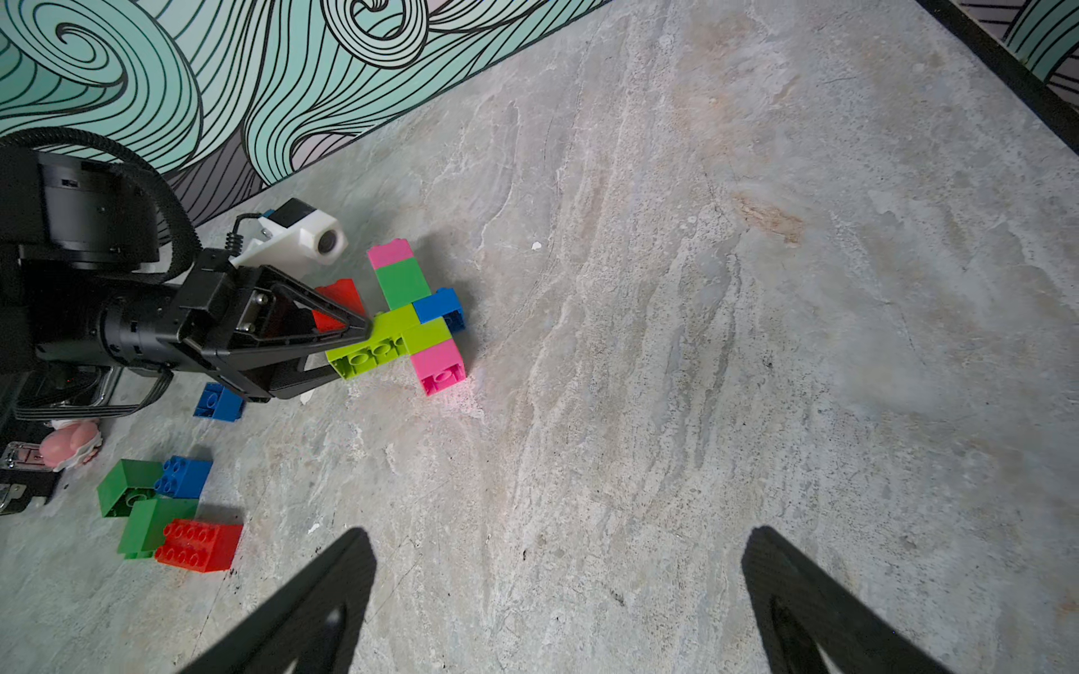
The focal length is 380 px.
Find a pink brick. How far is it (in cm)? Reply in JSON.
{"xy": [440, 366], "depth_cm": 26.9}
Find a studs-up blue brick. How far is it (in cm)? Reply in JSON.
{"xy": [185, 473], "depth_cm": 34.0}
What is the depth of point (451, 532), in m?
0.26
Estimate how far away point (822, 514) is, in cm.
19.6
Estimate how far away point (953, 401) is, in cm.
19.5
